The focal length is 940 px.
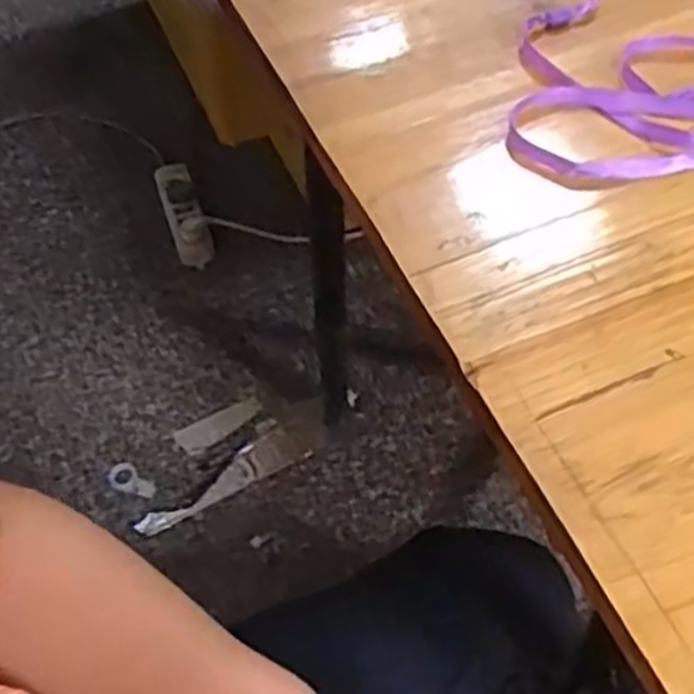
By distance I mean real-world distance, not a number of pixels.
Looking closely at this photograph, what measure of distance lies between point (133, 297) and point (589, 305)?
109.3 cm

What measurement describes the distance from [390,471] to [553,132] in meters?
0.785

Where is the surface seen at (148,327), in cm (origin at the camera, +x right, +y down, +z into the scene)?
(-29.8, -2.8, 141.7)

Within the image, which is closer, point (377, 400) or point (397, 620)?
point (397, 620)

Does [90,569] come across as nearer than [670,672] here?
No

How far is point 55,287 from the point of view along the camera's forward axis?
1469 mm

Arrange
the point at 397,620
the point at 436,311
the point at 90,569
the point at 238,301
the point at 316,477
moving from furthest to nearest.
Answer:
1. the point at 238,301
2. the point at 316,477
3. the point at 397,620
4. the point at 436,311
5. the point at 90,569

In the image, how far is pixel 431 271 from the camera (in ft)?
1.524

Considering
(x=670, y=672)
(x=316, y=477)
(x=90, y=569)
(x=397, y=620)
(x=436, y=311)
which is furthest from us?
(x=316, y=477)

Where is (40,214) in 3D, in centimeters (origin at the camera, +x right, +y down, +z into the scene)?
(-52.5, -22.5, 162.9)

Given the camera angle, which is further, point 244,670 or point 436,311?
point 436,311

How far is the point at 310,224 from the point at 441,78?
33.69 inches

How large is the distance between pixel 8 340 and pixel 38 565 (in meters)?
1.111

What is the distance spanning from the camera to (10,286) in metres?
1.497

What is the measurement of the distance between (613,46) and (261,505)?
0.808 m

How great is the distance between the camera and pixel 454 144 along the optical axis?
0.513 meters

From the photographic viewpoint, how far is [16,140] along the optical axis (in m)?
1.704

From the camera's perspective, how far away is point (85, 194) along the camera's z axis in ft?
5.388

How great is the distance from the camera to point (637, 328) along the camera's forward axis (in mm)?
440

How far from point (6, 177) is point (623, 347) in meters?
1.461

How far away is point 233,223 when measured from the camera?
1.465 meters

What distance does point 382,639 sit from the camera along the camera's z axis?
644 millimetres

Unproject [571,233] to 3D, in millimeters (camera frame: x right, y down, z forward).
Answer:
(114, -57, 480)
